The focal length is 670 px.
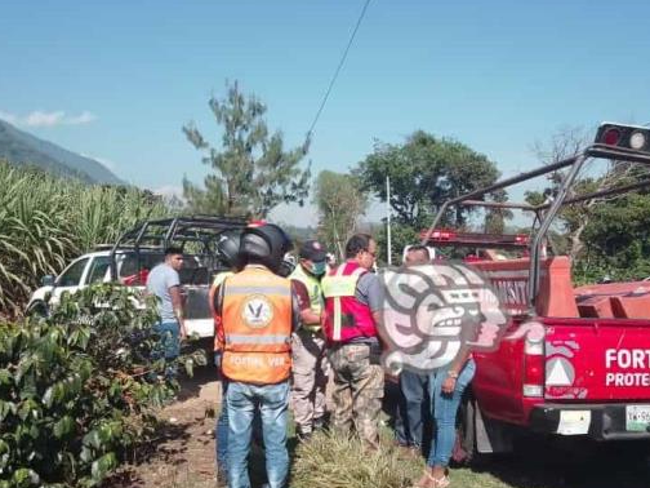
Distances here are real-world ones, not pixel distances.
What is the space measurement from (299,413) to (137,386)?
1526mm

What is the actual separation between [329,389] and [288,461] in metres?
4.20

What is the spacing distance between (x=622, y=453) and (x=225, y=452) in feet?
11.1

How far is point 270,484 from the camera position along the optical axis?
4115 millimetres

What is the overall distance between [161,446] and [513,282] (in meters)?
3.26

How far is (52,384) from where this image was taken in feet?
12.0

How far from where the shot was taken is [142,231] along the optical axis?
30.3 ft

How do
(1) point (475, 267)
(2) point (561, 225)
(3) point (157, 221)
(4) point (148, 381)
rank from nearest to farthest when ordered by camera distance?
(4) point (148, 381), (1) point (475, 267), (3) point (157, 221), (2) point (561, 225)

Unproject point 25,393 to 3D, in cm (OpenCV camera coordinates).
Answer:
(-155, 77, 356)

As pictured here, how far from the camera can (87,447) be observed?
12.5ft

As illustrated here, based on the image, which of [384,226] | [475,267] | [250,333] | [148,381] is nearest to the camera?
[250,333]

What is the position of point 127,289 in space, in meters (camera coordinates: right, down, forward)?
(-1.46, 0.34, 5.07)

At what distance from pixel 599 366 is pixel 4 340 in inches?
140

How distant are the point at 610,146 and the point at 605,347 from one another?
134 cm

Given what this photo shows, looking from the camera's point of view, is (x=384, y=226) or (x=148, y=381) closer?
(x=148, y=381)

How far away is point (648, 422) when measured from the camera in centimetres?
428

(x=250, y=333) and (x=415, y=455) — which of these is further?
(x=415, y=455)

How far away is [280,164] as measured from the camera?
2322 cm

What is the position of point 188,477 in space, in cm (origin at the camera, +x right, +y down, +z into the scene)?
(-94, 162, 468)

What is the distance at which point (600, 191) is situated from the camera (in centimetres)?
612

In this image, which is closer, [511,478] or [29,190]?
[511,478]

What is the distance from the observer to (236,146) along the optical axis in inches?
900

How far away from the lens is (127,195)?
13.6 meters
